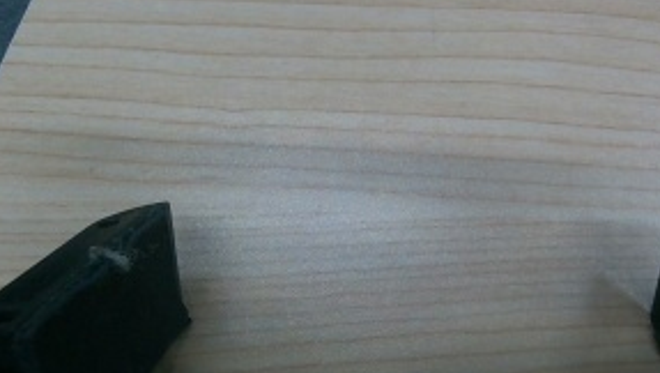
What's the camera's distance to the surface at <585, 171>? Round it. Spell it out.
eleven centimetres
Give me the range from the camera to the surface at <238, 233>. Round it. Spell it out.
eleven centimetres
The surface at <511, 249> and the surface at <261, 79>: which one is nearer to the camera?
the surface at <511, 249>
Of the surface at <603, 35> and the surface at <486, 346>, which lies nearer to the camera?
the surface at <486, 346>
Estimate the true distance between the surface at <327, 189> and the surface at <486, 346>. Round it. Spell it out.
five centimetres
what is distance of the surface at <327, 189> to the camera
Round it. Spell it out.
eleven centimetres
Give an estimate of the distance between the surface at <511, 249> and the surface at <585, 171>. Round it. Spell it out.
three centimetres
Tell me how far it is between the surface at <261, 79> and the surface at <238, 233>. Round it. Spell it out.
four centimetres
